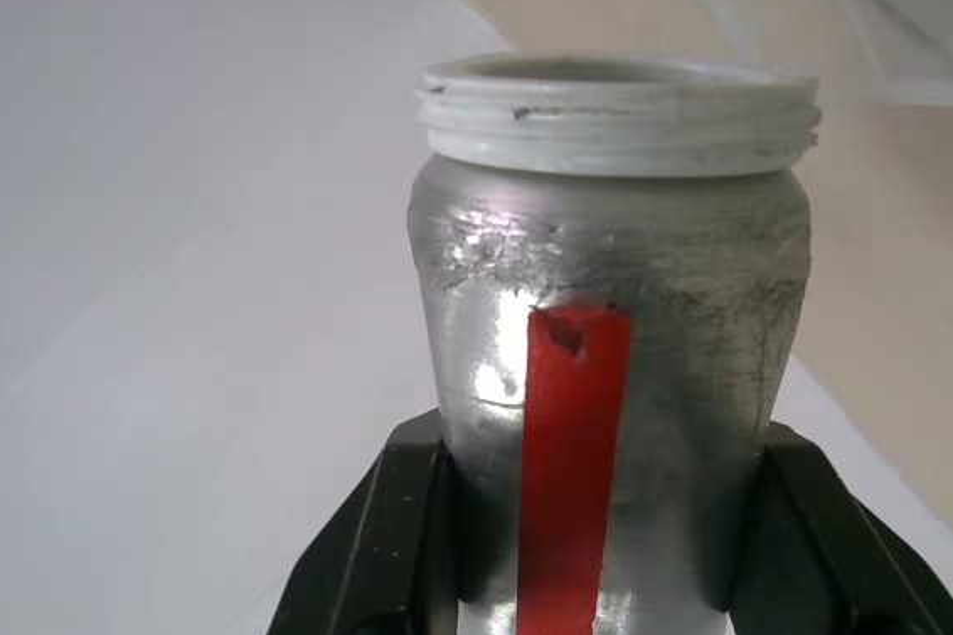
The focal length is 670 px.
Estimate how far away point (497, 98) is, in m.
0.060
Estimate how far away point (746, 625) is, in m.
0.084
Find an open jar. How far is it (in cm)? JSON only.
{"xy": [610, 405], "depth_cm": 6.5}
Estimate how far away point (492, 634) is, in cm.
8.7
